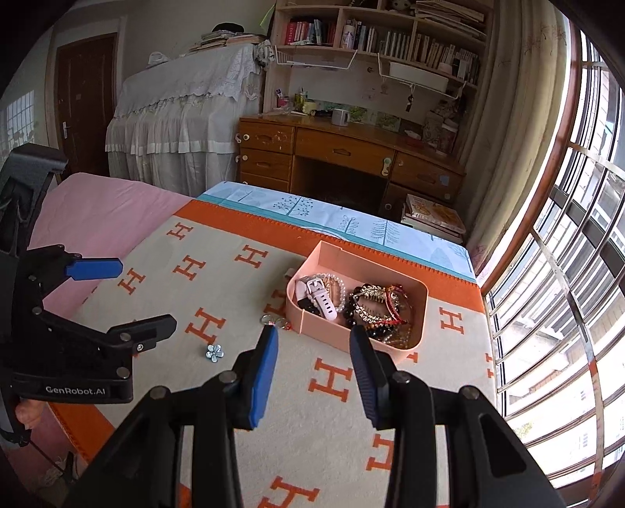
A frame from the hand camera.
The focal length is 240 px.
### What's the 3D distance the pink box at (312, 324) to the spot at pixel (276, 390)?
Roughly 88 mm

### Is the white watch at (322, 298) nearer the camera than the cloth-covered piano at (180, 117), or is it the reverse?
The white watch

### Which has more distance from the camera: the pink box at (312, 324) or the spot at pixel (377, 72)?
The spot at pixel (377, 72)

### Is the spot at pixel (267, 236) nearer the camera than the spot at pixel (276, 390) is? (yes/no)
No

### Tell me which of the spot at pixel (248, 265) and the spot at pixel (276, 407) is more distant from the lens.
The spot at pixel (248, 265)

